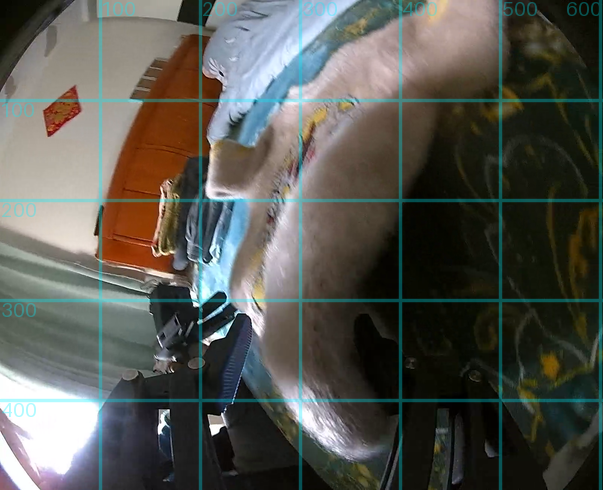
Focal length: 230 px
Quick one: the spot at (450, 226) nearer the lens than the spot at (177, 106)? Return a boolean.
True
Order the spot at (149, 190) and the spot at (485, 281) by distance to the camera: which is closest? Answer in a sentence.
That's the spot at (485, 281).
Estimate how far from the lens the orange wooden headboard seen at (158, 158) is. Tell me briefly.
1023 mm, roughly.
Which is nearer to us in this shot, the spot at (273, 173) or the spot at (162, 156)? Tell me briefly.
The spot at (273, 173), I think.
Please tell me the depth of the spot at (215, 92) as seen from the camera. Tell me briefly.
Somewhere near 1087 mm.
